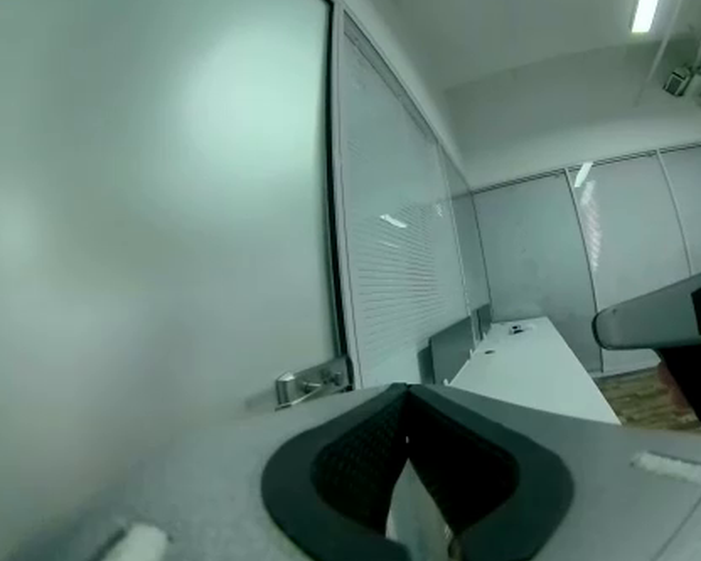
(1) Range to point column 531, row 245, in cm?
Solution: That's 210.5 cm.
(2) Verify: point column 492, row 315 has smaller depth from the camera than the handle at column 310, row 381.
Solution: No
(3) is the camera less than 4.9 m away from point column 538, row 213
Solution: Yes
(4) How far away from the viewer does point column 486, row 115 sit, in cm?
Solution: 228.7 cm or so.
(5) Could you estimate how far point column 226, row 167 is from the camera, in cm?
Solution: That's 40.0 cm.
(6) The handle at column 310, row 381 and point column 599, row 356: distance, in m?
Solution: I'd say 2.715 m.
